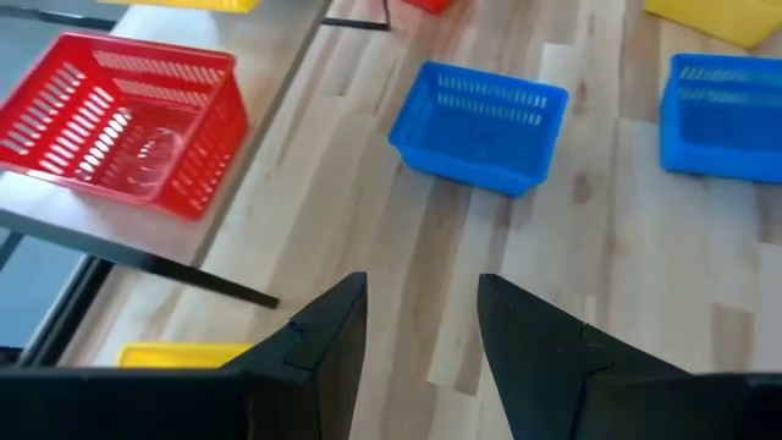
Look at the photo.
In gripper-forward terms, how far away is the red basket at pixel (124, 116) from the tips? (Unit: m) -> roughly 0.239 m
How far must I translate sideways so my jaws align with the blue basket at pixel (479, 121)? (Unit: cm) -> right by 8.8 cm
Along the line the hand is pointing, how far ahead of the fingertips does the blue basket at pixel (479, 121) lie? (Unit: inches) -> roughly 14.9 in
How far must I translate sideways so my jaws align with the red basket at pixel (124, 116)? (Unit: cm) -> left by 23.5 cm
